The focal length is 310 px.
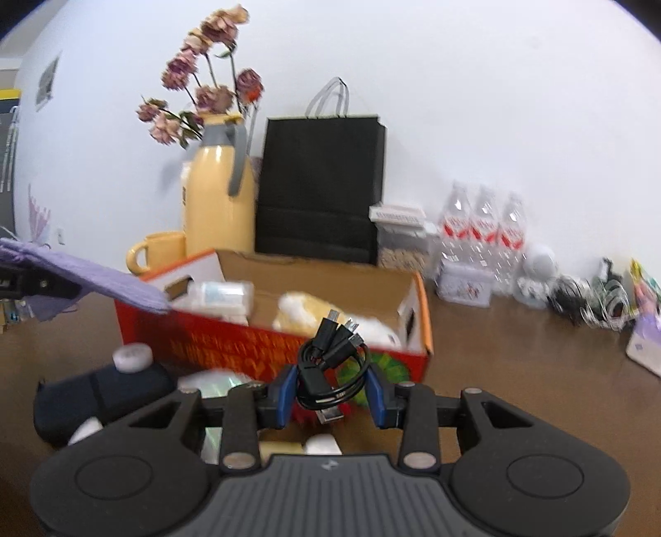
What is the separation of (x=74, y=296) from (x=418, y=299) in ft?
1.089

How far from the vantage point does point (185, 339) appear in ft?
0.881

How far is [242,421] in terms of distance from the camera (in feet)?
0.238

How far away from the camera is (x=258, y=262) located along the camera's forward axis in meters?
0.472

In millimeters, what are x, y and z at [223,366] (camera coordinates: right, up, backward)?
(-101, -64, -270)

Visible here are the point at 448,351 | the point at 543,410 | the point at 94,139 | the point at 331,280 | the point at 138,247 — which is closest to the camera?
the point at 543,410

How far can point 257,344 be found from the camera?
24.9 cm

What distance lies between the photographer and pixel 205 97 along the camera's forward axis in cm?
47.2

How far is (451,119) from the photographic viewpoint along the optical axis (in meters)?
0.546

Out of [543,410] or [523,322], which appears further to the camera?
[523,322]

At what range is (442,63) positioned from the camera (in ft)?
1.647

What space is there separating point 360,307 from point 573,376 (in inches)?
13.09

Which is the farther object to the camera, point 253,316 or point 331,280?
point 331,280

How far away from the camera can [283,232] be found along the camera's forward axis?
2.073ft

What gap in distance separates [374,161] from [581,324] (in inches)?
20.97

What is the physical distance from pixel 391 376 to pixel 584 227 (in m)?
0.645

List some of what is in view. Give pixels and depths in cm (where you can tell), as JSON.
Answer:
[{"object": "cloth", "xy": [108, 279]}, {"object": "dark pouch", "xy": [99, 397], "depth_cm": 18.5}]

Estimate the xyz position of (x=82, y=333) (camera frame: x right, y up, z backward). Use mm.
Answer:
(-344, -48, -320)
